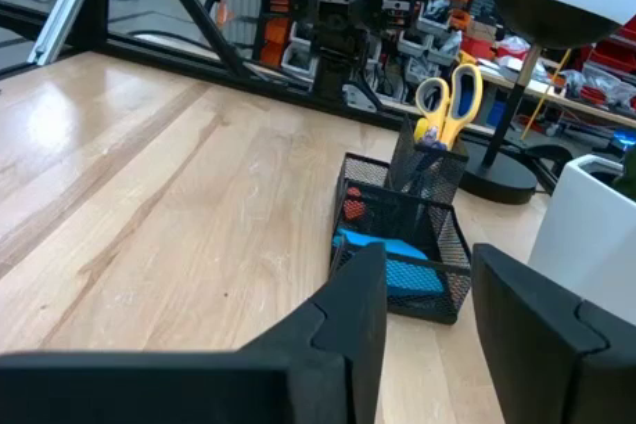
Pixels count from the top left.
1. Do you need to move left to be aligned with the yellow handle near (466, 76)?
no
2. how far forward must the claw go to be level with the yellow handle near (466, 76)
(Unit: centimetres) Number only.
39.2
